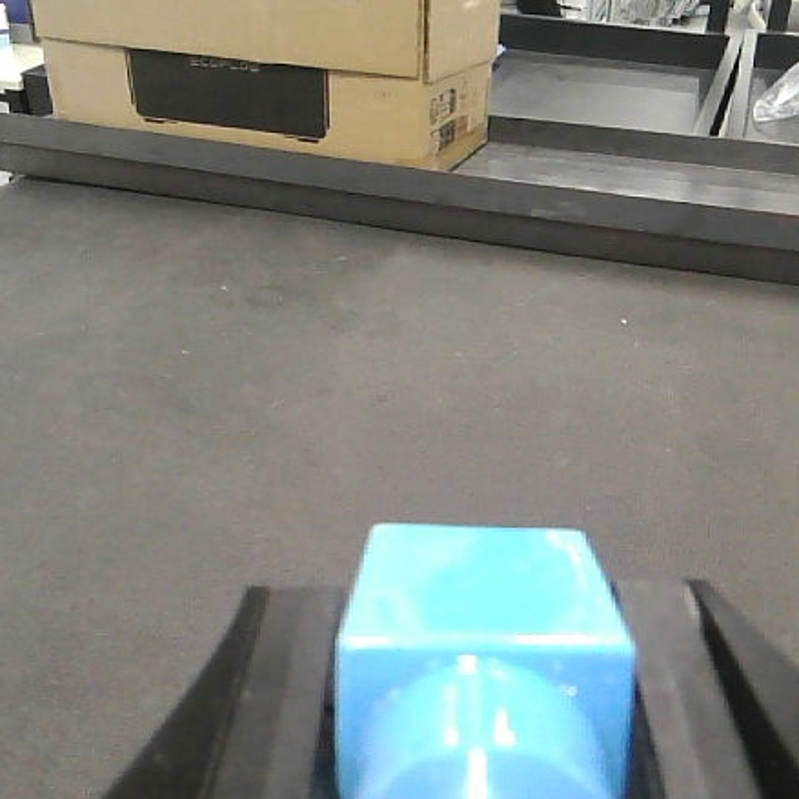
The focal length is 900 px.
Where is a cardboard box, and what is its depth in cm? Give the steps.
Position in the image: (366, 80)
Edges: (51, 84), (488, 84)
Span in pixels = 488 − 51 = 437 px
Actual span ≈ 50.0 cm
Distance = focal length × actual span ÷ span in pixels = 900 × 50.0 ÷ 437 = 103.0 cm
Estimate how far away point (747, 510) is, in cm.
66.7
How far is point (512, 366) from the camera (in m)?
0.814
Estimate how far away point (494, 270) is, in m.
0.956
